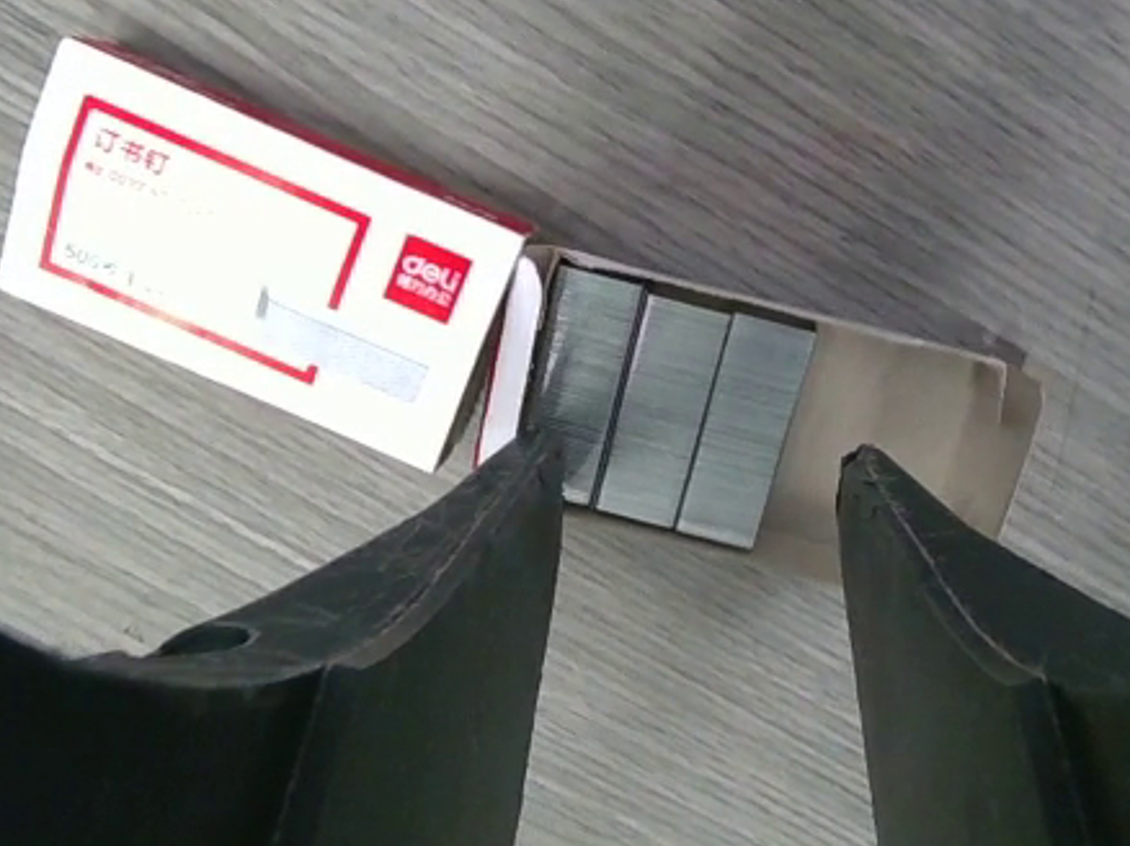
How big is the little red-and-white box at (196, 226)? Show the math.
Actual size ~ 7.0 cm
Endpoints: (24, 153), (482, 348)
Apparent size = sqrt((482 - 24)**2 + (348 - 153)**2) = 498 px
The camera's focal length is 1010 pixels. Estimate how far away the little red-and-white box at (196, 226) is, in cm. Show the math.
Distance = focal length * actual size / apparent size = 1010 * 7.0 / 498 = 14.2 cm
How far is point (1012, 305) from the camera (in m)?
0.15
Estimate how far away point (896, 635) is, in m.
0.10
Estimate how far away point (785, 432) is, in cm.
15.0
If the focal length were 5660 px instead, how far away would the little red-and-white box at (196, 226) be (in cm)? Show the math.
Distance = focal length * actual size / apparent size = 5660 * 7.0 / 498 = 79.6 cm
